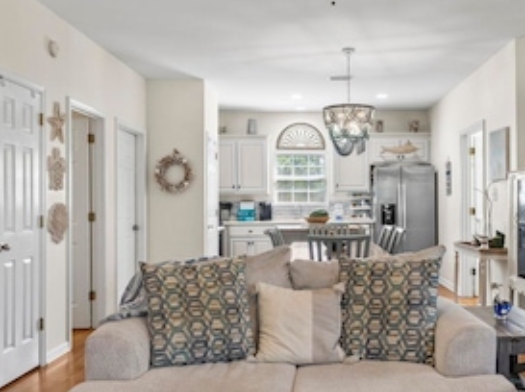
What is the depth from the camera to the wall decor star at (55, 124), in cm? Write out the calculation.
Edge pixels: (54, 101), (57, 141)
Actual size across the view ≈ 31.3 cm
Size in the image = sqrt((57 - 54)^2 + (141 - 101)^2) = 40 px
Focal length ≈ 580 px
Distance from the camera = focal length * actual size / size in the image = 580 * 31.3 / 40 = 453.9 cm
